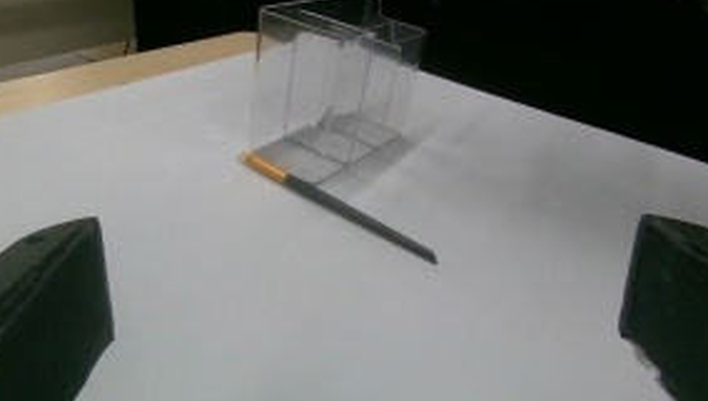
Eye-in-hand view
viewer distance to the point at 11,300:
0.07 metres
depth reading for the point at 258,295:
0.26 metres
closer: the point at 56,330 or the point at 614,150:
the point at 56,330
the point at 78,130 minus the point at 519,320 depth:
0.08 metres
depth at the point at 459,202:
0.37 metres
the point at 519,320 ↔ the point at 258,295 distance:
0.13 metres
